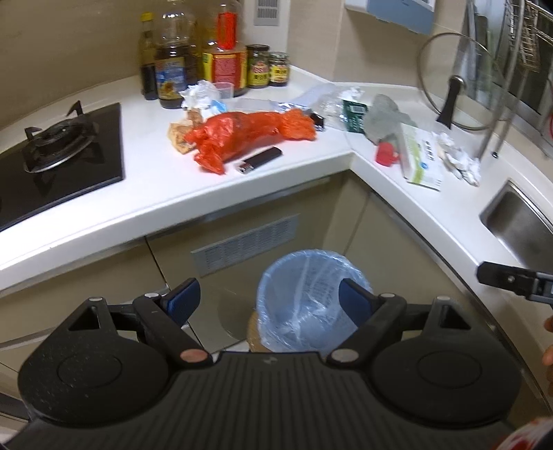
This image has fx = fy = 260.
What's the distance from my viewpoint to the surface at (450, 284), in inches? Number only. 13.6
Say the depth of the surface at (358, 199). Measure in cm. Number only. 50.8
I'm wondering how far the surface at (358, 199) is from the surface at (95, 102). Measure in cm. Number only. 79.2
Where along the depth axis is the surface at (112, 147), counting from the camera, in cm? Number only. 41.6
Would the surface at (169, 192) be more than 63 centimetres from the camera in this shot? Nope
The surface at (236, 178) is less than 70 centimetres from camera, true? Yep
